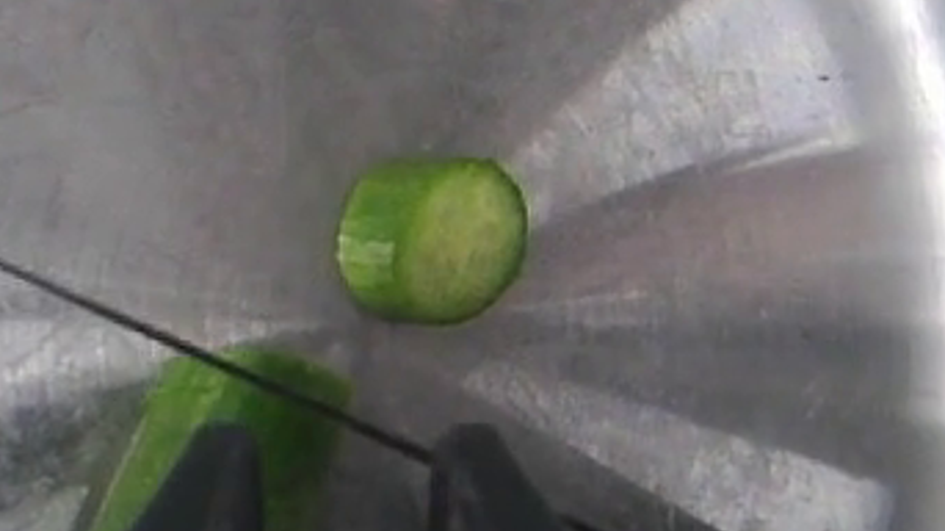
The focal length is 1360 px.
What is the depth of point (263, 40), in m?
0.18
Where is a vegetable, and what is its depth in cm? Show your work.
Pixel: (432, 239)
Edges: (335, 241), (526, 241)
Size in pixels = 526 - 335 = 191 px
True size ~ 2.7 cm
Depth = focal length * true size / size in pixels = 1360 * 2.7 / 191 = 19.2 cm
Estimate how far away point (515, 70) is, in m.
0.20
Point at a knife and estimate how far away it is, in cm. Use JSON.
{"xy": [145, 327], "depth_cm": 17.1}
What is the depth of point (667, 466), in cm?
20.5
